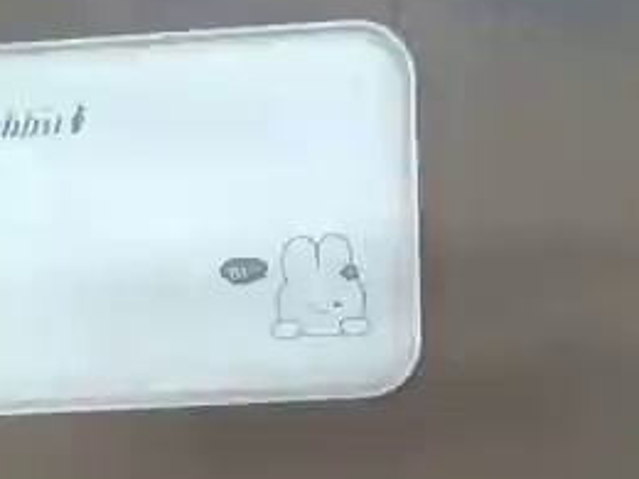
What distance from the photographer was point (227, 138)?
1.830ft

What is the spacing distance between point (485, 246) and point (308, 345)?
0.12 meters

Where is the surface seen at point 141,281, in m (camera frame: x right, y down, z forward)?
(-0.108, 0.025, 0.568)

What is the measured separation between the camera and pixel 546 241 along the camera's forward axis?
580mm

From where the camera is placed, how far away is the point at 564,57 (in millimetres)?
564

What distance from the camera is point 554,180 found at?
0.57 m

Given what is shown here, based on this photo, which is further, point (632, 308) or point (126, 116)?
point (632, 308)

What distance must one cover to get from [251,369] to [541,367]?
0.18 metres

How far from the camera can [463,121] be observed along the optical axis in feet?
1.86

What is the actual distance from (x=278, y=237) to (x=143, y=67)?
0.13 metres

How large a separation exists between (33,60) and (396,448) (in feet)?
1.05

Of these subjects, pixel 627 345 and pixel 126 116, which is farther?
pixel 627 345

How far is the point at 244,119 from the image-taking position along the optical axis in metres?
0.56

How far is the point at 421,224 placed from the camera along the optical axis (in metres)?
0.57

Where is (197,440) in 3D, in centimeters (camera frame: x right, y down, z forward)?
(-7.6, 12.6, 58.6)

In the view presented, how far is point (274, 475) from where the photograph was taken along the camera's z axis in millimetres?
592

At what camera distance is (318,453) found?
23.27 inches

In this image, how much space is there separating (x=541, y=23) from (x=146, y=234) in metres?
0.26

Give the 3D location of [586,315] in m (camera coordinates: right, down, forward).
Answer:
(0.160, 0.047, 0.587)

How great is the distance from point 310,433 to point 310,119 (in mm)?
193
